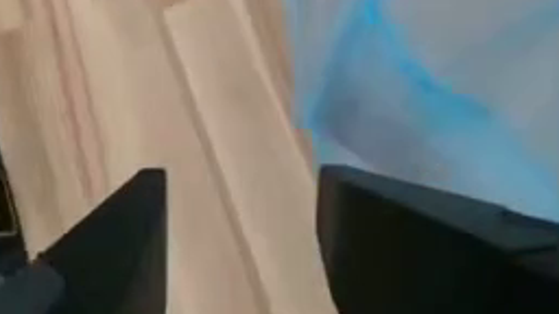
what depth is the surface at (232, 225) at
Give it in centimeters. 42.4 cm.
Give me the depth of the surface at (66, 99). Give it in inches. 17.9 in.
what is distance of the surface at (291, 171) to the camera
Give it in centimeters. 42.0 cm.
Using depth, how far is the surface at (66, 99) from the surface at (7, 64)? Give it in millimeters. 55 mm.
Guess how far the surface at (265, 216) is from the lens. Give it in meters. 0.421 m.
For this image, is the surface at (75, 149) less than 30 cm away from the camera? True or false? False.
